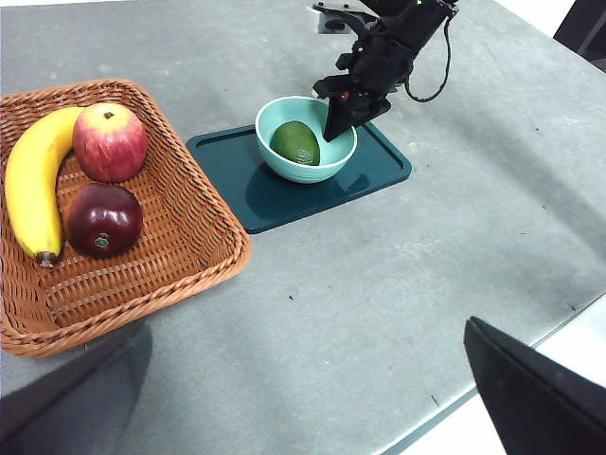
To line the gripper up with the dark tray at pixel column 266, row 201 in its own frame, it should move 0.051 meters to the left and 0.073 meters down.
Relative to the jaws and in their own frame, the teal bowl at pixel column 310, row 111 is 0.001 meters to the left, 0.019 meters up and 0.447 meters forward.
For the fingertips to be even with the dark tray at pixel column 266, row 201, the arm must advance 0.366 meters.
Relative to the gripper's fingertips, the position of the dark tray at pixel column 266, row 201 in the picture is higher.
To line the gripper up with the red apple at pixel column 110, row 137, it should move 0.192 meters to the left and 0.007 meters up.
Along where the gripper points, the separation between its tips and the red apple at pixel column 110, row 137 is 0.313 meters.
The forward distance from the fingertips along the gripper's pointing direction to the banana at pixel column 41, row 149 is 0.310 meters.
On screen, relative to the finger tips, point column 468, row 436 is lower.
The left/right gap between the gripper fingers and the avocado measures 0.020 meters to the left.
